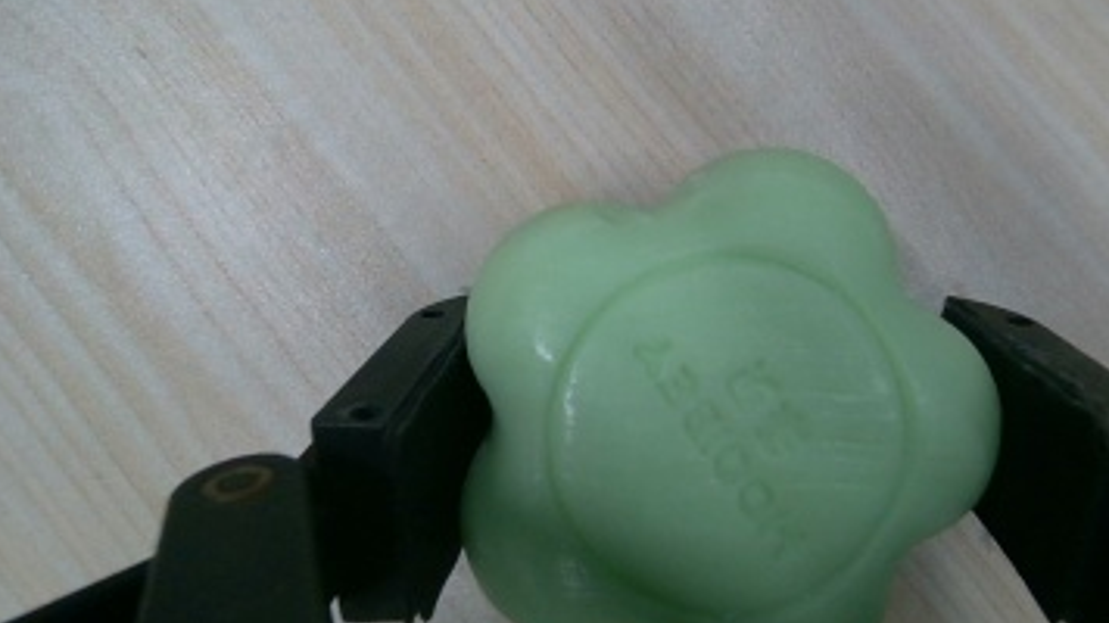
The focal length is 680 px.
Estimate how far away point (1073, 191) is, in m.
0.11
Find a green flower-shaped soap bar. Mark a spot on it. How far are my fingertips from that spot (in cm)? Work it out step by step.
Where the fingertips would meet: pixel (699, 338), depth ≈ 11.2 cm
Green flower-shaped soap bar: pixel (742, 440), depth ≈ 6.4 cm
Forward = object depth − fingertip depth = 6.4 − 11.2 = -4.8 cm
Right of the fingertips ≈ 0.0 cm
Down from the fingertips ≈ 0.6 cm
Distance = √(forward² + right² + down²) = √((-4.8)² + 0.0² + 0.6²) = 4.8 cm
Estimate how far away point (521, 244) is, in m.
0.07
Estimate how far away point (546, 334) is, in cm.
6.7
